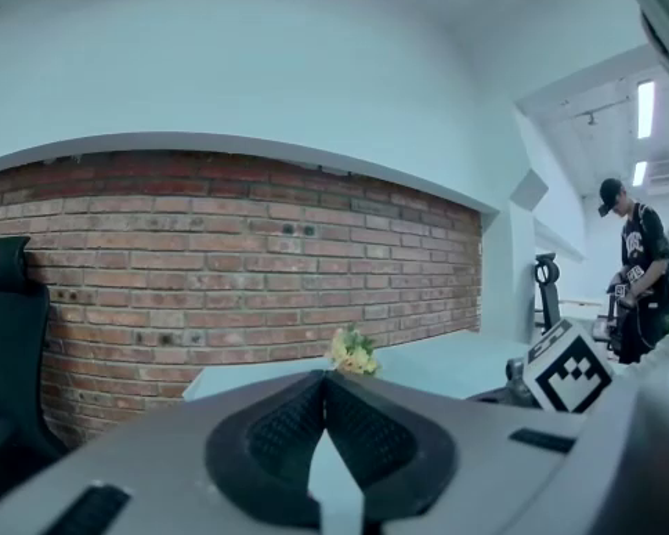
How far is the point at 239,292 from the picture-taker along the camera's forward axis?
60.3 cm

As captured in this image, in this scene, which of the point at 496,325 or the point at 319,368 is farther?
the point at 496,325

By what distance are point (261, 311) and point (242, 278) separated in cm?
12.1

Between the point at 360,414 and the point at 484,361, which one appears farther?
the point at 484,361

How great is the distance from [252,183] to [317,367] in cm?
63.3

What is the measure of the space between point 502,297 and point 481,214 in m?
0.50

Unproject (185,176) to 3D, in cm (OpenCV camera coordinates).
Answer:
(-46.3, -28.9, 53.6)

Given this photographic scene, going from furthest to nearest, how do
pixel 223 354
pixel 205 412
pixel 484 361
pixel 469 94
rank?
pixel 469 94, pixel 484 361, pixel 223 354, pixel 205 412

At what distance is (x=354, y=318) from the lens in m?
0.76

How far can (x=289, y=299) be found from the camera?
26.15 inches

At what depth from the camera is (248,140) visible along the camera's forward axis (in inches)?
19.77

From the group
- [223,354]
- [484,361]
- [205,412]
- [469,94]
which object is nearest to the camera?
[205,412]

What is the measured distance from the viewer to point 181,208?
53.5cm

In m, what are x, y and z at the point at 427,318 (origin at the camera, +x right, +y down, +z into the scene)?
(0.433, 0.236, 0.910)

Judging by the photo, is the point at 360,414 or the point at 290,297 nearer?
the point at 360,414

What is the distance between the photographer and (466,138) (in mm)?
875

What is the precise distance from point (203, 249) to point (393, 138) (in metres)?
0.75

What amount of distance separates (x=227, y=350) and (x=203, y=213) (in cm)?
43.2

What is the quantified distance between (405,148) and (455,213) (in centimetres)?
51.4

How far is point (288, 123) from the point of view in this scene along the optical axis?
531 mm

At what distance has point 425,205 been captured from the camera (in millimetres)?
919

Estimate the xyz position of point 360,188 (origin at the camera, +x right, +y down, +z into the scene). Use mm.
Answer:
(101, -307, 781)

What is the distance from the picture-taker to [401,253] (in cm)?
85.3
